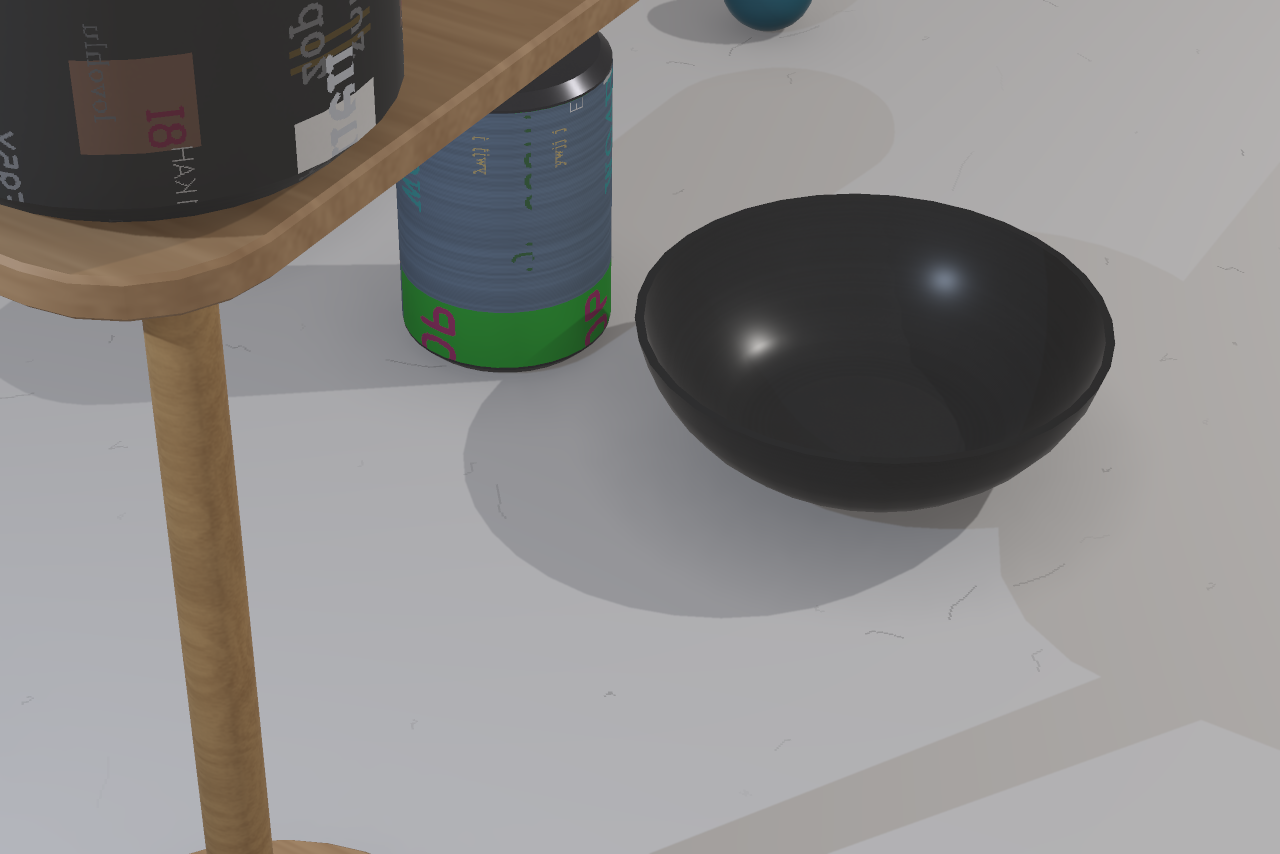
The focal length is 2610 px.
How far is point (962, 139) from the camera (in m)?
1.038
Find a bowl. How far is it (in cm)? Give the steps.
Location: (873, 347)
Edges: (639, 341), (1110, 365)
Size in the image = sqrt((1110 - 639)^2 + (365 - 341)^2) = 472 px
Actual size ≈ 15.0 cm
Distance from the camera = focal length * actual size / size in the image = 2610 * 15.0 / 472 = 82.9 cm
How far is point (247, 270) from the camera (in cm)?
39.5
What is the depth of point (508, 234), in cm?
86.7
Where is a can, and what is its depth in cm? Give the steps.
Location: (516, 225)
Edges: (397, 200), (611, 202)
Size in the image = sqrt((611 - 397)^2 + (202 - 200)^2) = 214 px
Actual size ≈ 7.2 cm
Distance from the camera = focal length * actual size / size in the image = 2610 * 7.2 / 214 = 87.8 cm
